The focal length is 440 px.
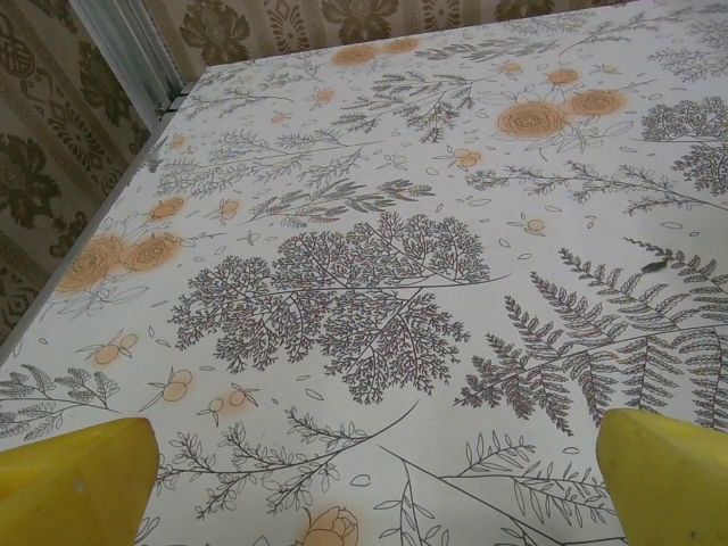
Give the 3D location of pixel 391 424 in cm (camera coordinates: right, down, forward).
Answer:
(0.9, 5.6, 16.4)

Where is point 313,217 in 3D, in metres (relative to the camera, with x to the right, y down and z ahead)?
(-0.031, -0.031, 0.249)

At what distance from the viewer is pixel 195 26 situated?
0.418 m

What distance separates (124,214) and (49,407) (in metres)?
0.134

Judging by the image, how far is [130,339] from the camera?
0.705 feet

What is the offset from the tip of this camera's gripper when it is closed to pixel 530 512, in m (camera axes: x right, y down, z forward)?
(0.049, 0.041, 0.044)

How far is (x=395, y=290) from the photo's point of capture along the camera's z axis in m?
0.205

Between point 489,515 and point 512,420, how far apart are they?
33mm

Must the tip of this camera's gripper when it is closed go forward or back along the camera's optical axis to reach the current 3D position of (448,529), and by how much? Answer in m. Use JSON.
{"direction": "forward", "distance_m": 0.045}

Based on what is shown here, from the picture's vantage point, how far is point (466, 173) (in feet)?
0.822

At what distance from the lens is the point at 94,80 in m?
0.392

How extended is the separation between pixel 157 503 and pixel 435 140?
0.775 ft

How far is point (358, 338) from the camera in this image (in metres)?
0.192

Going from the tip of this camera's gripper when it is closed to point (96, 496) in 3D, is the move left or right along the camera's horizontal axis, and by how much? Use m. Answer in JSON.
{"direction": "left", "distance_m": 0.048}

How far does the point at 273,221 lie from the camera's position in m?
0.254

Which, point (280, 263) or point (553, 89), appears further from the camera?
point (553, 89)

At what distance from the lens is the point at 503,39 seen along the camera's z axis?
35.1cm

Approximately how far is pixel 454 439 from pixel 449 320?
0.167 feet

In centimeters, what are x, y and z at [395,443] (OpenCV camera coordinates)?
(1.0, 6.1, 16.0)

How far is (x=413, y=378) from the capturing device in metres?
0.175

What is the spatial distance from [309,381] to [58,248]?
0.281 m

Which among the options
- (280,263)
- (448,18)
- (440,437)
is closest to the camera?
(440,437)

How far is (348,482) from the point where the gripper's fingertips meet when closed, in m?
0.072

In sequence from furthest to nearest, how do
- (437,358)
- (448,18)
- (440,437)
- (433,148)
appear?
(448,18) > (433,148) > (437,358) > (440,437)

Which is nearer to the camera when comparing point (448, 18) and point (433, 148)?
point (433, 148)

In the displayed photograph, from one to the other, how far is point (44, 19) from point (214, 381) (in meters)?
0.348

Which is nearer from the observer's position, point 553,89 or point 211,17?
point 553,89
